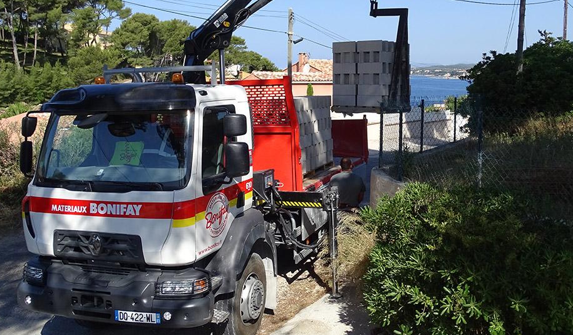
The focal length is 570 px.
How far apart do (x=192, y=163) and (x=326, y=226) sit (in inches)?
145

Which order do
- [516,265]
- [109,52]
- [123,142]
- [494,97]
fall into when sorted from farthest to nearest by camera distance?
1. [109,52]
2. [494,97]
3. [123,142]
4. [516,265]

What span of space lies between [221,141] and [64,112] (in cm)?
142

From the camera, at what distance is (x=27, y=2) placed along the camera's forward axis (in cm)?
5489

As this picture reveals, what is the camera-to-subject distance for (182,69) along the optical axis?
5706 millimetres

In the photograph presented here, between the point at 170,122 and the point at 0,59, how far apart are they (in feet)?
196

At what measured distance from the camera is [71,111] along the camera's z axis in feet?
16.7

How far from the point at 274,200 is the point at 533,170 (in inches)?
120

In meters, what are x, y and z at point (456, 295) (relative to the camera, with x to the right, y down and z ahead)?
(1.28, 0.97, 4.27)

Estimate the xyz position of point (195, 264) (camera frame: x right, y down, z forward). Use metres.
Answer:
(-0.77, 0.82, 4.85)

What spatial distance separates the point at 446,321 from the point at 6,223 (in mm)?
8839

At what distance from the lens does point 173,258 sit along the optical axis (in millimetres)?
4597

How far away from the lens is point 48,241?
4931 millimetres

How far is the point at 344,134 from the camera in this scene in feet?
33.5

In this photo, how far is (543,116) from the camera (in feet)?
45.7

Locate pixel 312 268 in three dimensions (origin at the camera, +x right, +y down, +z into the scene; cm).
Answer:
(36, 141, 790)

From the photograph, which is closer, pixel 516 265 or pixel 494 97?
pixel 516 265

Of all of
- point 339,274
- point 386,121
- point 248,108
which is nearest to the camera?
point 248,108

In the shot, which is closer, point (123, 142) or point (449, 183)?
point (123, 142)

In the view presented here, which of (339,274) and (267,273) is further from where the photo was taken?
(339,274)

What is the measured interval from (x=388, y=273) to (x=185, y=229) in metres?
1.75

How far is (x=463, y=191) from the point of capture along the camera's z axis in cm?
512

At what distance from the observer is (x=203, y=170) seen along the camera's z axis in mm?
4877
